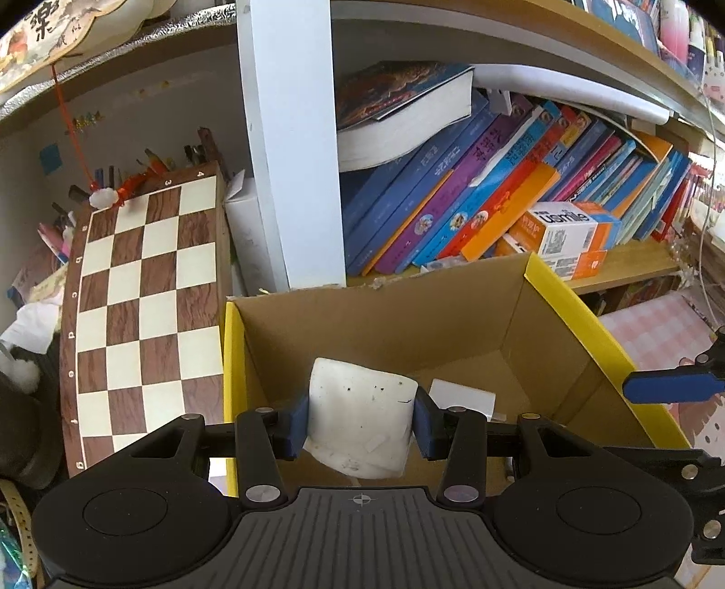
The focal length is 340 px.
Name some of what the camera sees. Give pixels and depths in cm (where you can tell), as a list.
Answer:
- pink checked cloth [657, 326]
- open cardboard box [385, 326]: 25.4 cm
- white foam block [360, 422]: 13.3 cm
- chessboard [141, 317]: 19.5 cm

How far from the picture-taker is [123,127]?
0.327m

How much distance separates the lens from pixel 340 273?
0.224 meters

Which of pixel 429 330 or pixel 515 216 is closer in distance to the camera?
pixel 429 330

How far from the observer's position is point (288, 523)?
5.2 centimetres

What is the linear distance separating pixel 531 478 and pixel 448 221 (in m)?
0.296

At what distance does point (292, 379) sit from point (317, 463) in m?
0.070

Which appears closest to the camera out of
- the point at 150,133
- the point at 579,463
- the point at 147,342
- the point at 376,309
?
the point at 579,463

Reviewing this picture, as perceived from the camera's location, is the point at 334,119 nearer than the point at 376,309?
Yes

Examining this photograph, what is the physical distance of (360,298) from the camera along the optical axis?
0.230 metres

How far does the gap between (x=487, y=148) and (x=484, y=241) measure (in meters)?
0.101

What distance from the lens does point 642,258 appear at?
1.306 ft

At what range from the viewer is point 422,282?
235 mm

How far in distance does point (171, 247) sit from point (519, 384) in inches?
12.65

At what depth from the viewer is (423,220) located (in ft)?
1.035

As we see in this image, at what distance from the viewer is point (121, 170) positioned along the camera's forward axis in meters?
0.358

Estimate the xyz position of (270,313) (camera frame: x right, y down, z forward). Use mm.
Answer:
(-61, 1, 219)

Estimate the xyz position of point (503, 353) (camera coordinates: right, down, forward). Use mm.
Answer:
(140, 40, 318)
